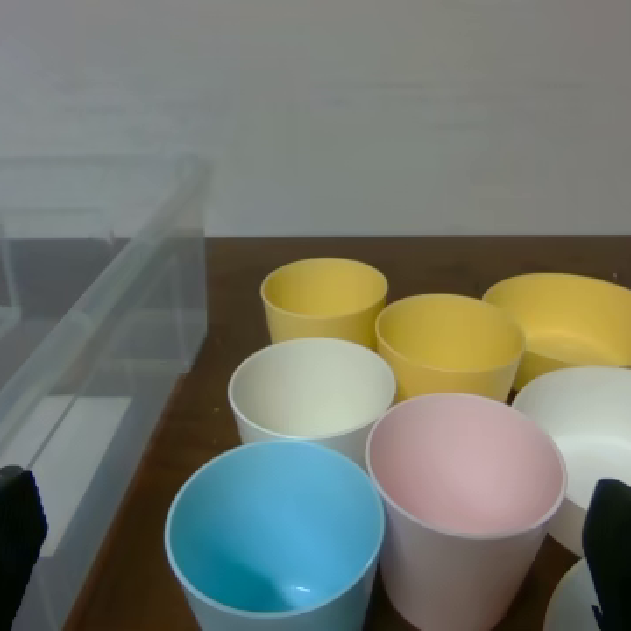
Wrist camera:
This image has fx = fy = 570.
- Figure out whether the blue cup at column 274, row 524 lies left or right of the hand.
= left
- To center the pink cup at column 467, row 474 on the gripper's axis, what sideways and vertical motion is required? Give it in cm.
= right 7, down 10
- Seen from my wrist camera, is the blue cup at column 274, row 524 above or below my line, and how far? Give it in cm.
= down 12
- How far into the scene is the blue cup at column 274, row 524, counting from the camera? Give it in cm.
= 25
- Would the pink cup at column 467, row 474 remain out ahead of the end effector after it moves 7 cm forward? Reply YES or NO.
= YES
